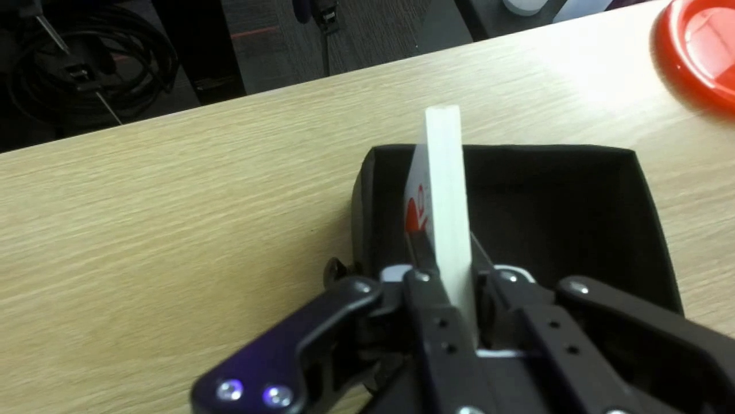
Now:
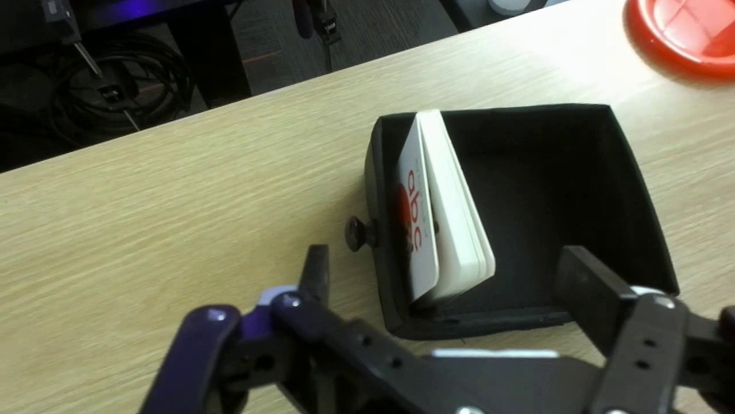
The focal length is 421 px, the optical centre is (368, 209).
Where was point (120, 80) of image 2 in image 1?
[91, 58]
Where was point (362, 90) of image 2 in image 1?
[356, 101]
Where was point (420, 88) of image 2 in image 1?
[420, 104]
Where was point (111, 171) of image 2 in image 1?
[62, 176]
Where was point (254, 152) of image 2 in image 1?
[229, 164]
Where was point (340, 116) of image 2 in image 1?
[330, 129]
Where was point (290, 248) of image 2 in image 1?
[262, 280]
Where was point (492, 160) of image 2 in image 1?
[495, 194]
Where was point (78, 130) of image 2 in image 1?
[45, 108]
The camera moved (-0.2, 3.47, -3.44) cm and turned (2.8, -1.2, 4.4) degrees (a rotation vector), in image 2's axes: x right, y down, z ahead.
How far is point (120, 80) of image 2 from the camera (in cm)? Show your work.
Same point in image 1: (91, 58)
Lens distortion: small
Without the rotation = (91, 58) rotated by (-2.8, 1.2, -4.4) degrees = (98, 103)
Disparity in y = 103 - 80 = 23 px
Pixels from centre = 103 - 209 = -106 px
Depth = (focal length * move down - pixels from centre * move ahead) / disparity = (421 * 3.47 - (-106) * (-3.44)) / 23 = (1460.87 - 364.64) / 23 = 1096.23 / 23 = 47.7 cm
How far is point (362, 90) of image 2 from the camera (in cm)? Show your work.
Same point in image 1: (356, 101)
Lens distortion: small
Without the rotation = (356, 101) rotated by (-2.8, 1.2, -4.4) degrees = (358, 124)
Disparity in y = 124 - 90 = 34 px
Pixels from centre = 124 - 209 = -85 px
Depth = (focal length * move down - pixels from centre * move ahead) / disparity = (421 * 3.47 - (-85) * (-3.44)) / 34 = (1460.87 - 292.4) / 34 = 1168.47 / 34 = 34.4 cm
